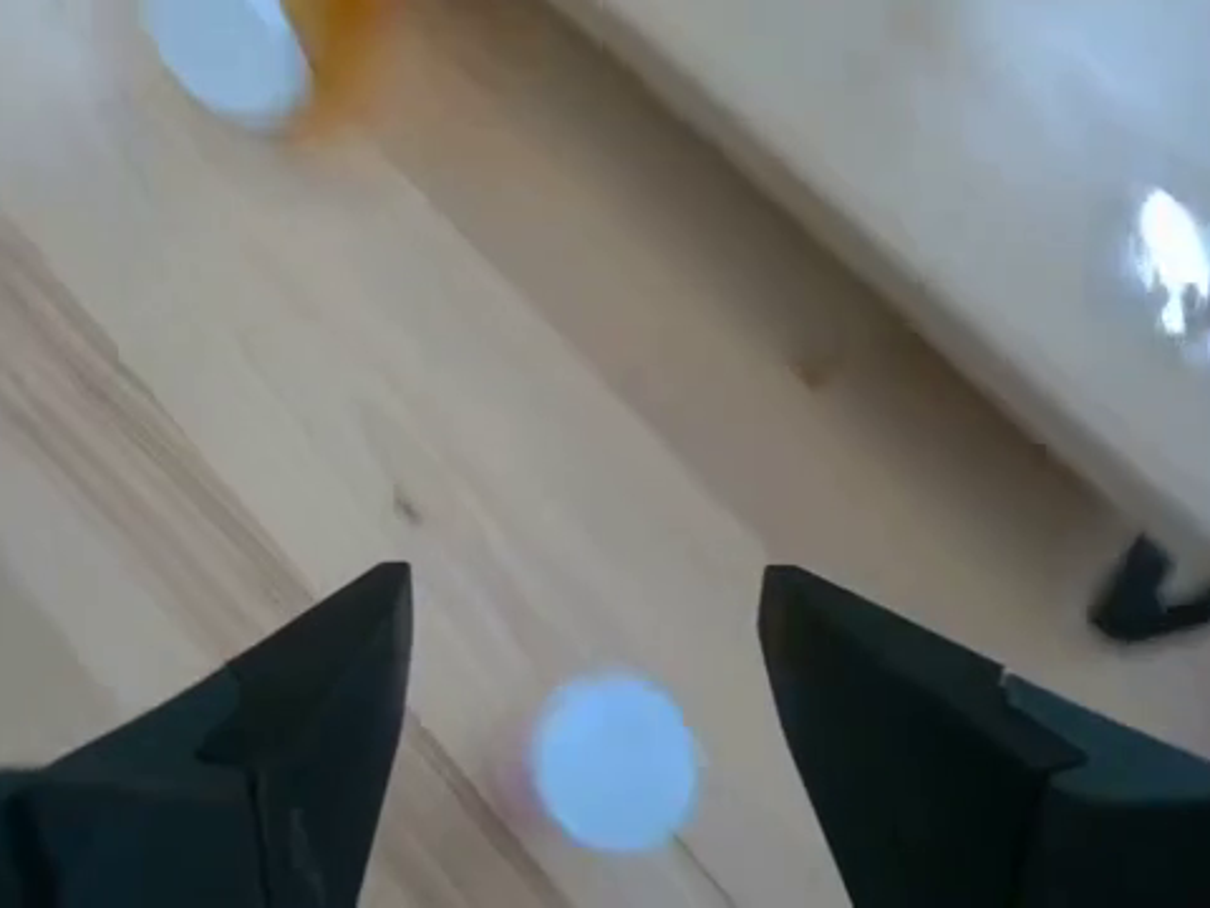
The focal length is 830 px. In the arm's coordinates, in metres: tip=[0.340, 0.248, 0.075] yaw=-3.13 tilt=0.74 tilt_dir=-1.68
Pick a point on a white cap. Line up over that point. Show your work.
White cap: at (228, 39)
Going straight down, the gripper lands at: (519, 674)
Offset right in the image ~ -0.080 m
Offset up in the image ~ 0.153 m
Image right, in the arm's axes = (cos(yaw), sin(yaw)) = (cos(-3.13), sin(-3.13)) = (-1.000, -0.012)
Image up, in the arm's axes = (-sin(yaw), cos(yaw)) = (0.012, -1.000)
Move = offset right * image right + offset up * image up = -0.080 * (-1.000, -0.012) + 0.153 * (0.012, -1.000) = (0.082, -0.152) m
Target = tip + move = (0.340, 0.248) + (0.082, -0.152) = (0.422, 0.096) m
Distance to move = sqrt(0.082**2 + (-0.152)**2) = 0.173 m
Lined up before moving (within 0.02 m)? 0.173 >= 0.02, so no
